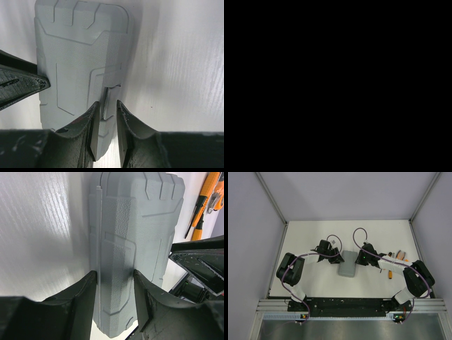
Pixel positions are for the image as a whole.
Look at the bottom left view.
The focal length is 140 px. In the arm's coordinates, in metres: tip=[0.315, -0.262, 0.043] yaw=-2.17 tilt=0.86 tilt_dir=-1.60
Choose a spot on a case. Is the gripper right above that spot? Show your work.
Case: at (140, 221)
Going straight down, the gripper lands at: (114, 273)
Gap right in the picture ~ 0.017 m
Gap up in the picture ~ 0.056 m
Picture right, in the arm's axes = (cos(yaw), sin(yaw)) = (cos(-2.17), sin(-2.17)) = (-0.564, -0.826)
Picture up, in the arm's axes = (-sin(yaw), cos(yaw)) = (0.826, -0.564)
Move = gap right * picture right + gap up * picture up = 0.017 * (-0.564, -0.826) + 0.056 * (0.826, -0.564) = (0.037, -0.046) m
Goal = tip + move = (0.315, -0.262) + (0.037, -0.046) = (0.352, -0.308) m
Distance to move = sqrt(0.037**2 + (-0.046)**2) = 0.059 m
Lined up (within 0.02 m)? 0.059 >= 0.02, so no
